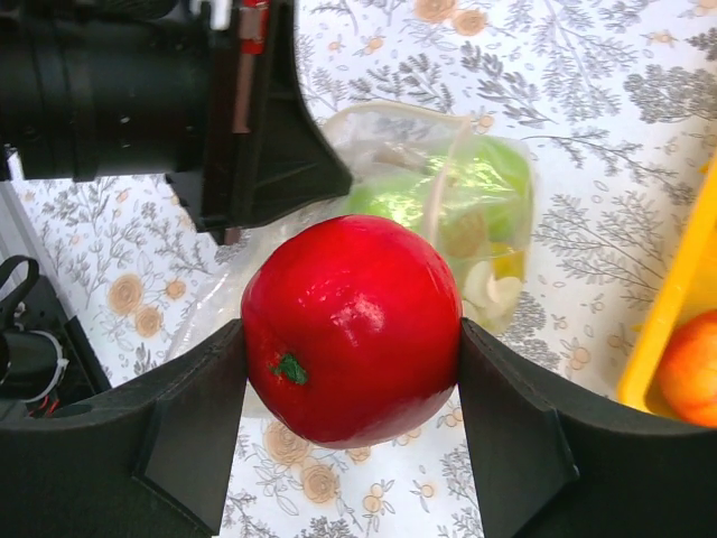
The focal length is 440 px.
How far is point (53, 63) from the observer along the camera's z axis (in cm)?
12.8

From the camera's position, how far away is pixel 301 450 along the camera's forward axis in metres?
0.342

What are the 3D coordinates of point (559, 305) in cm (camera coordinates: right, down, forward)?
(14.7, 2.3, 32.0)

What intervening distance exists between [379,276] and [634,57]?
35.8 cm

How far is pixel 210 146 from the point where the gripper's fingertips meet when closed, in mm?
83

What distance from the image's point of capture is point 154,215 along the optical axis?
43.7 cm

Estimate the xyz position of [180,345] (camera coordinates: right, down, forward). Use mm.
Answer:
(-157, 63, 387)

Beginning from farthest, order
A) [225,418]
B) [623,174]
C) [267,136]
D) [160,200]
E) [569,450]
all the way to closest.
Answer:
[160,200] → [623,174] → [267,136] → [225,418] → [569,450]

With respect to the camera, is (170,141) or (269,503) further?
(269,503)

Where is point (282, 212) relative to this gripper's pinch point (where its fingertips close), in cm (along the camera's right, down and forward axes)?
(-3.7, -5.0, 7.1)

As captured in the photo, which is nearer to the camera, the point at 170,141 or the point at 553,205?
the point at 170,141

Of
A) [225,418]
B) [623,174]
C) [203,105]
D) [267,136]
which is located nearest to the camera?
[225,418]

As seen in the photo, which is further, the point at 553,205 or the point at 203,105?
the point at 553,205

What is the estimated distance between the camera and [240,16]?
0.441 feet

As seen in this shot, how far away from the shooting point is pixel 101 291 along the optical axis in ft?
1.412

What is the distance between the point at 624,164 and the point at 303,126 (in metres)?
0.264

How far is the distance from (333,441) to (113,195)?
431 mm

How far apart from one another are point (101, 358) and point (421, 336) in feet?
1.283

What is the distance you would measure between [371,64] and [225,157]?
0.302m

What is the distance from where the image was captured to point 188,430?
0.305 feet

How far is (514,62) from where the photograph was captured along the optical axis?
0.377m

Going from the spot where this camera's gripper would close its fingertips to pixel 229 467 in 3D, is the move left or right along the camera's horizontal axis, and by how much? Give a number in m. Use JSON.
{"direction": "left", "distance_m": 0.035}

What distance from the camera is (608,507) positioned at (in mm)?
61

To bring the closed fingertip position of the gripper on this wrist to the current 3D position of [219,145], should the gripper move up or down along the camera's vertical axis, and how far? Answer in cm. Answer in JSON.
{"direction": "up", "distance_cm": 6.6}

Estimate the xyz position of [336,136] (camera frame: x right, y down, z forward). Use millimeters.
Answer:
(-13, -78, 249)

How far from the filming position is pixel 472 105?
0.378m

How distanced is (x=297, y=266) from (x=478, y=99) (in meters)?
0.313
